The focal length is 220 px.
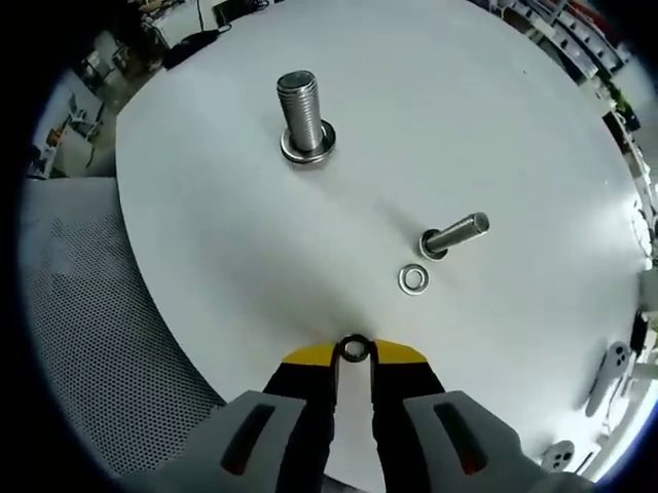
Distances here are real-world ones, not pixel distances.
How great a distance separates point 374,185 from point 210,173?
13.0 centimetres

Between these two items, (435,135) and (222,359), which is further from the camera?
(435,135)

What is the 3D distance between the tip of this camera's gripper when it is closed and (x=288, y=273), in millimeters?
61

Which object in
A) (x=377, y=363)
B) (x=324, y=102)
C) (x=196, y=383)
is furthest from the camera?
(x=324, y=102)

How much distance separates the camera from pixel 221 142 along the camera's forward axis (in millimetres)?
149

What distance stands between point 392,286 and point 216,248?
122 millimetres

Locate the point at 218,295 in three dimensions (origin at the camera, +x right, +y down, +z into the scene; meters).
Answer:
(-0.087, 0.033, 0.128)

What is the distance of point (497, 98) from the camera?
0.17 meters

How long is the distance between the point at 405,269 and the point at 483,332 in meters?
0.08

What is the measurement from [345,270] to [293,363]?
0.07 meters

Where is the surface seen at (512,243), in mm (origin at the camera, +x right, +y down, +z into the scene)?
(134, -3, 139)

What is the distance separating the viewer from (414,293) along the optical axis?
0.13 meters

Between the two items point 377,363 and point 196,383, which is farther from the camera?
point 196,383

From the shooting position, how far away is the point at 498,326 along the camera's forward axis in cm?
12.8

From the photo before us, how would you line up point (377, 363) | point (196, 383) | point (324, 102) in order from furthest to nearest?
point (324, 102) → point (196, 383) → point (377, 363)

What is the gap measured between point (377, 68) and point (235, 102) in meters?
0.15

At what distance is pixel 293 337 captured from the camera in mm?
125

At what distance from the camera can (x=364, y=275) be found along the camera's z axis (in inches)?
5.23

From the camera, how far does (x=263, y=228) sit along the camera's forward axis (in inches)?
5.37

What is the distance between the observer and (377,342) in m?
0.10

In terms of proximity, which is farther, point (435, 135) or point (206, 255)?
point (435, 135)

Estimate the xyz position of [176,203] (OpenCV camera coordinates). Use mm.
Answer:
(-142, -37, 139)

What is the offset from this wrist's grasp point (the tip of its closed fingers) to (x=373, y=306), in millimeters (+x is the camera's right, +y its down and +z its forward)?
(6, -19, 2)

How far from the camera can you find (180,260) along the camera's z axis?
13.1 cm

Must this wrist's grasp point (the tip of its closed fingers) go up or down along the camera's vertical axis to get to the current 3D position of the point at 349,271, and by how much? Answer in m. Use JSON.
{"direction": "up", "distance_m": 0.040}

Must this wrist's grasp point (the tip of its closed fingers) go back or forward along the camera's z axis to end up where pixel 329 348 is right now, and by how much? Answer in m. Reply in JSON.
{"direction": "back", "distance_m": 0.030}

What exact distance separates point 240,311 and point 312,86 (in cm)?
13.8
